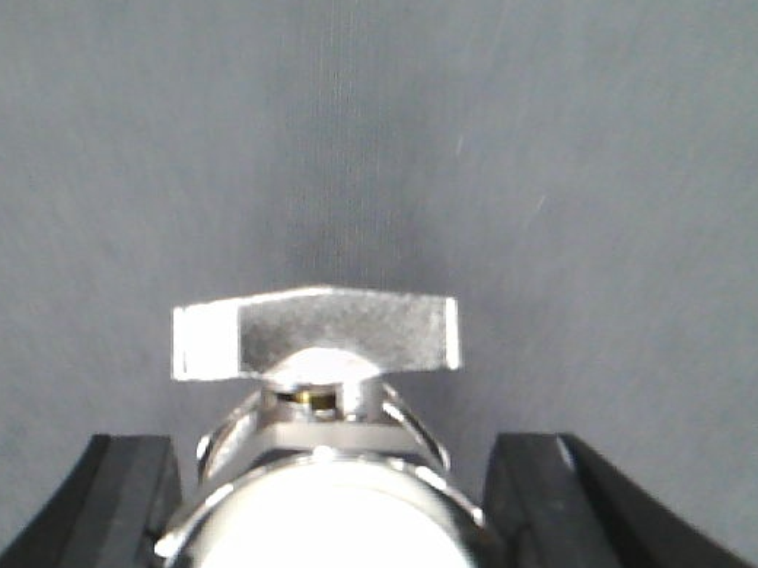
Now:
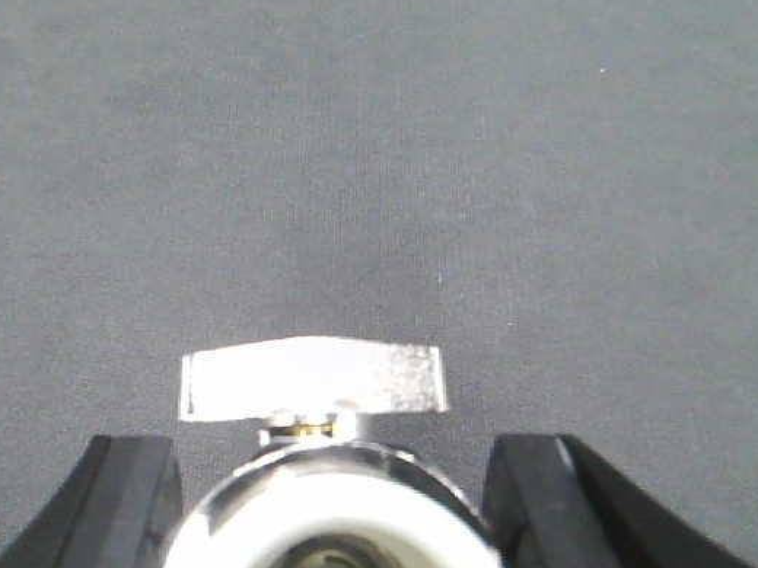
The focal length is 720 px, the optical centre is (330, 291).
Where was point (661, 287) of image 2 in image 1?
[725, 154]
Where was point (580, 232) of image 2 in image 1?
[634, 82]
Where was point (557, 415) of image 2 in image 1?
[590, 316]
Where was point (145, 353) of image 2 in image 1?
[104, 239]
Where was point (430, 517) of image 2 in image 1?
moved
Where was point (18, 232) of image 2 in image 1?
out of view
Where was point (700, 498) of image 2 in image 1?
[746, 411]
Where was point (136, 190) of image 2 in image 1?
[81, 23]
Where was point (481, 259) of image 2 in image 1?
[511, 119]
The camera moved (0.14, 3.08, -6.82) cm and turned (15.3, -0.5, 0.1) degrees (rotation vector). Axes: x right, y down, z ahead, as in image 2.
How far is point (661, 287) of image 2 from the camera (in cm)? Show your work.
Match in image 1: (725, 154)
Lens distortion: small
Without the rotation = (725, 154) rotated by (-15.3, 0.5, -0.1) degrees = (727, 347)
Shift in x = 727 − 661 = 66 px
Pixels from centre = 727 − 330 = 397 px
Depth = (focal length × move right − pixels from centre × move ahead) / shift = (720 × 0.14 − 397 × (-6.82)) / 66 = (100.8 − (-2707.54)) / 66 = 2808.34 / 66 = 42.6 cm
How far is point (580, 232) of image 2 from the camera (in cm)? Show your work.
Match in image 1: (634, 82)
Lens distortion: small
Without the rotation = (634, 82) rotated by (-15.3, 0.5, -0.1) degrees = (629, 279)
Shift in x = 629 − 580 = 49 px
Pixels from centre = 629 − 330 = 299 px
Depth = (focal length × move right − pixels from centre × move ahead) / shift = (720 × 0.14 − 299 × (-6.82)) / 49 = (100.8 − (-2039.18)) / 49 = 2139.98 / 49 = 43.7 cm
